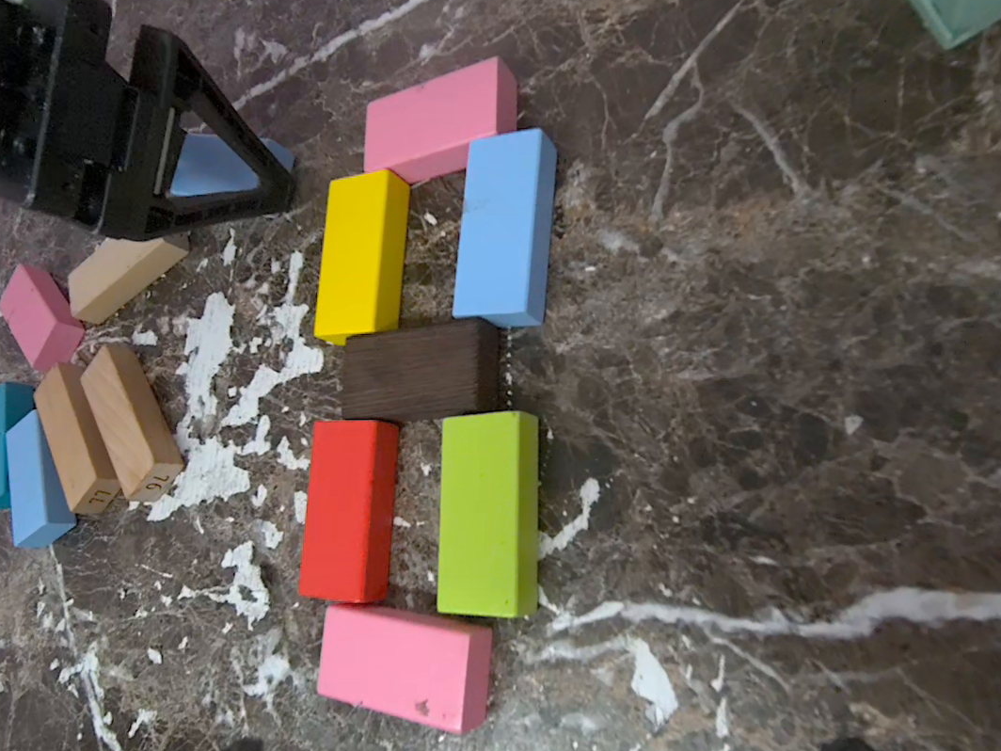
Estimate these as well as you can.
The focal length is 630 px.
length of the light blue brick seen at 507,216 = 6.3 cm.
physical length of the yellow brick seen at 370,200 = 6.0 cm.
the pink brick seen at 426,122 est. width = 3.3 cm.
